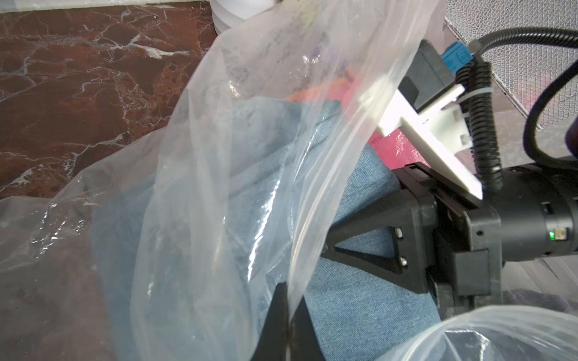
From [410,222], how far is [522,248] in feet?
0.204

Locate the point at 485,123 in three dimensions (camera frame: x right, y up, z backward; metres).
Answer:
(0.112, 0.030, -0.114)

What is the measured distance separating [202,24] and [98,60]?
0.626 ft

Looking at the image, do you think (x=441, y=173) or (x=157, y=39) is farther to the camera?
(x=157, y=39)

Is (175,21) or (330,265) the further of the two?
(175,21)

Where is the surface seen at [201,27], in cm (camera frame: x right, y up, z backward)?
(-16.7, 27.5, -38.9)

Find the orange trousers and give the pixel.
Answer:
(312,91)

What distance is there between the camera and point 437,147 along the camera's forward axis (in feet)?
0.378

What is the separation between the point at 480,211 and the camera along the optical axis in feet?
0.334

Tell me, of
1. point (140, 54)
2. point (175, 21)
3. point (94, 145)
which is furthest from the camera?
point (175, 21)

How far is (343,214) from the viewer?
14.7 cm

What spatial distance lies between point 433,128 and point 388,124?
0.036m

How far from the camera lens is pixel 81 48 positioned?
0.287 meters

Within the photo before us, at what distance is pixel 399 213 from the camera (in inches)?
4.96

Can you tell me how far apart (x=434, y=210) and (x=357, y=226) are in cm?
4.6

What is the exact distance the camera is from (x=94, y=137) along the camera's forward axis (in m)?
0.255

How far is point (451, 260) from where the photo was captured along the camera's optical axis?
11.1cm

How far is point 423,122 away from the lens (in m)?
0.120
